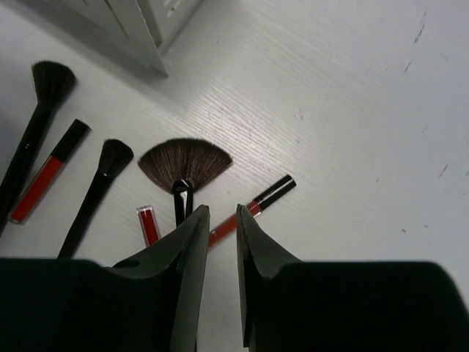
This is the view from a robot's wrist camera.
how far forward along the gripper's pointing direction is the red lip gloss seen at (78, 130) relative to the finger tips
The remaining forward travel before the fingers are even with the red lip gloss seen at (78, 130) is 11.0 cm.
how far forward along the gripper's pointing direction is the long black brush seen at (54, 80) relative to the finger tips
The remaining forward travel before the fingers are even with the long black brush seen at (54, 80) is 14.5 cm.
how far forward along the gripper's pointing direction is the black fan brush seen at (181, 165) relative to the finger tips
The remaining forward travel before the fingers are even with the black fan brush seen at (181, 165) is 8.8 cm.
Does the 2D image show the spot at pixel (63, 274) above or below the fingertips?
In the 2D image, the spot at pixel (63, 274) is below the fingertips.
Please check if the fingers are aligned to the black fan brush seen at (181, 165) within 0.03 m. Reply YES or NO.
NO.
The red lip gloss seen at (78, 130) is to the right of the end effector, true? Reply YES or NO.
NO.
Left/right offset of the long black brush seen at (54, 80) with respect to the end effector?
The sideways correction needed to align the end effector with the long black brush seen at (54, 80) is 15.4 cm left.
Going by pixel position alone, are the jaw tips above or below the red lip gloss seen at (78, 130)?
In the picture, the jaw tips are below the red lip gloss seen at (78, 130).
